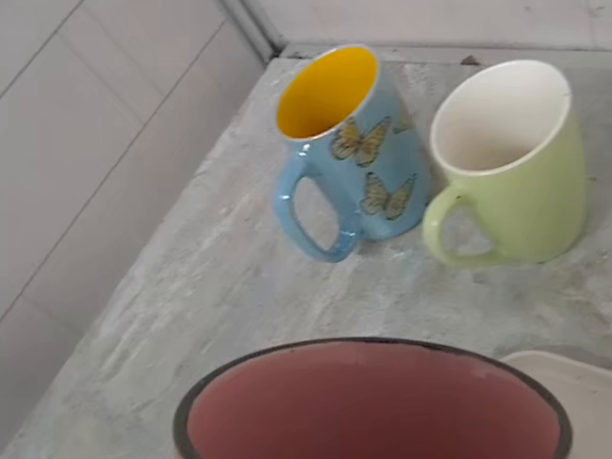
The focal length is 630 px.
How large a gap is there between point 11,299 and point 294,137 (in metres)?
0.381

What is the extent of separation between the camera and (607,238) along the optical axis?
0.398m

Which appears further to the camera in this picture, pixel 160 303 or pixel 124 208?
pixel 124 208

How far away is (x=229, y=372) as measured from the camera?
158 mm

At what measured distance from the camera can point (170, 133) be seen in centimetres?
75.1

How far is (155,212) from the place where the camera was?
2.483 ft

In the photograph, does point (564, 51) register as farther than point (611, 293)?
Yes

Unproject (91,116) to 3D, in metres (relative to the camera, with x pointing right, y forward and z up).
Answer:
(-0.217, 0.691, 0.105)

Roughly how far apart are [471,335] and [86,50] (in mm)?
482

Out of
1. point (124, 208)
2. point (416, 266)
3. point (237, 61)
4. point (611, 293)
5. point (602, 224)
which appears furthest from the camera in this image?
point (237, 61)

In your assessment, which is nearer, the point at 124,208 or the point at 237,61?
the point at 124,208

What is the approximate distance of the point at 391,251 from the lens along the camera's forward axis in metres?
0.493

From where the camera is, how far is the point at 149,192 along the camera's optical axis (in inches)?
29.41

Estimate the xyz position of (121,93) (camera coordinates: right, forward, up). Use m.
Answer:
(-0.192, 0.708, 0.130)

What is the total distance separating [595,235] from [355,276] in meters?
0.182

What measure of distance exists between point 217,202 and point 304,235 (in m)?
0.223

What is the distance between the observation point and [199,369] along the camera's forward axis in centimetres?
53.2

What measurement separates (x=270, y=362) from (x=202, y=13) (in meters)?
0.651

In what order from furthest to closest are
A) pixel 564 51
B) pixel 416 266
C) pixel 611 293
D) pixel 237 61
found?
pixel 237 61 > pixel 564 51 > pixel 416 266 > pixel 611 293

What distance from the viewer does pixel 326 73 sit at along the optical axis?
1.581 ft

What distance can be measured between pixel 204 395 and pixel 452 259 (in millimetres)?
258

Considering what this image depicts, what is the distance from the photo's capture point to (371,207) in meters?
0.469

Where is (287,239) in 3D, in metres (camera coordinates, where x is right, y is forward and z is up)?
(-0.015, 0.564, -0.012)
